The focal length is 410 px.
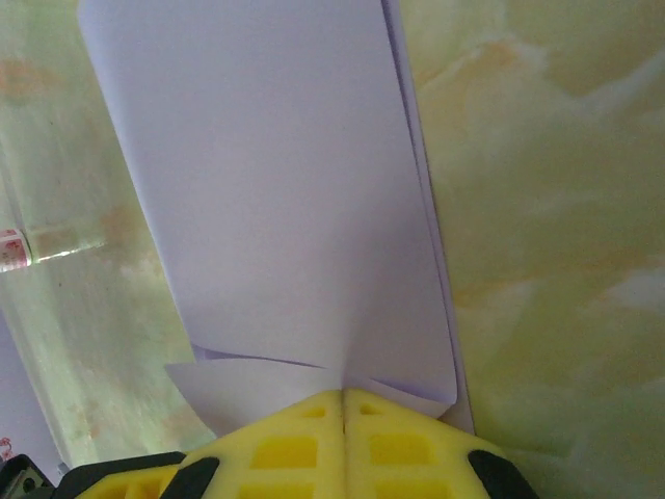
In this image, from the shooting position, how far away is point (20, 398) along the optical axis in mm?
602

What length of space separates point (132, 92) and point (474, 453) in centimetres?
12.6

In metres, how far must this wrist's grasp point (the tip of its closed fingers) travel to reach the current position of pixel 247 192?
0.055

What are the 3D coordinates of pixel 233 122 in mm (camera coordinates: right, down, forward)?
(-23, -29, 92)

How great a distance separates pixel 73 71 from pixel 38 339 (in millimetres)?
344

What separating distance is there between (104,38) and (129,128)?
0.086 ft

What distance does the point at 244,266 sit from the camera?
106mm

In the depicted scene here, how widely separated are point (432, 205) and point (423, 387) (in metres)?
0.036

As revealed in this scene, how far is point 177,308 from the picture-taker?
0.143 metres

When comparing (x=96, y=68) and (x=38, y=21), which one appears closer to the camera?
(x=96, y=68)

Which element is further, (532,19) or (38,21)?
(38,21)

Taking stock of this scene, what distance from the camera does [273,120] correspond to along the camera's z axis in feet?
0.273

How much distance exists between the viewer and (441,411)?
0.248ft

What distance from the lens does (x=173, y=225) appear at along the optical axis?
12.6 centimetres

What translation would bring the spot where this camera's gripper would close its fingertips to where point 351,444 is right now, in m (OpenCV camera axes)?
(0.001, -0.004, -0.026)

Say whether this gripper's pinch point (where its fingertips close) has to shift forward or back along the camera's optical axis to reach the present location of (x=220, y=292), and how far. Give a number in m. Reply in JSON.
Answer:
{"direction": "forward", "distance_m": 0.026}

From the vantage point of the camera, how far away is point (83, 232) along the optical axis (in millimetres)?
195

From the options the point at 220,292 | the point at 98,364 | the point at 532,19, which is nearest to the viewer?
the point at 532,19

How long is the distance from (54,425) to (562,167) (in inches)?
25.28

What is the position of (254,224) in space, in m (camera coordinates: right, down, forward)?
(-0.020, -0.006, 0.098)

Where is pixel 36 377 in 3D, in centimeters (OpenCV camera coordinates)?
(-36.7, 15.7, 49.2)

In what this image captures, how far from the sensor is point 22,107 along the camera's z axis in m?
0.205

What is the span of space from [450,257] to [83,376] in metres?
0.322

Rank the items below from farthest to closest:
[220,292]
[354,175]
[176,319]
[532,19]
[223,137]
1. [176,319]
2. [220,292]
3. [223,137]
4. [354,175]
5. [532,19]

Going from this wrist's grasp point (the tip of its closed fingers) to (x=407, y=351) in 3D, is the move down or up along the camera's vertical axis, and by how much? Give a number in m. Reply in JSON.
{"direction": "up", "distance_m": 0.017}

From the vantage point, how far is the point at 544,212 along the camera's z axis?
5.4cm

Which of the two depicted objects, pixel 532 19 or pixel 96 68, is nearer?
pixel 532 19
